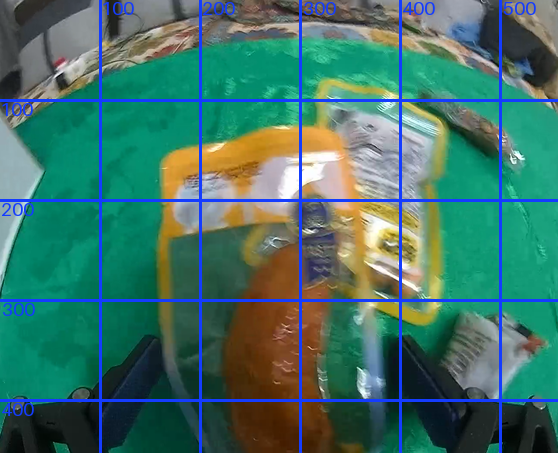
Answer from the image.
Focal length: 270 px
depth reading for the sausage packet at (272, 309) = 91 millimeters
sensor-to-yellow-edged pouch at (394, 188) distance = 122 millimeters
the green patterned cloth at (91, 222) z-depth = 149 millimeters
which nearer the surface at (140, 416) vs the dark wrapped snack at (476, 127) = the surface at (140, 416)
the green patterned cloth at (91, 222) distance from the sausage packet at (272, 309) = 143 millimeters
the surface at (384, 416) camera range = 81 millimeters
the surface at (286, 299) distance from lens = 92 millimeters
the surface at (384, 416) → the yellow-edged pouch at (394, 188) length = 104 millimeters
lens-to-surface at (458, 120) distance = 176 millimeters
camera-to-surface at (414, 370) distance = 79 millimeters
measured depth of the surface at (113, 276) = 128 millimeters
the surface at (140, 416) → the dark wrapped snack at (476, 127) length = 300 millimeters
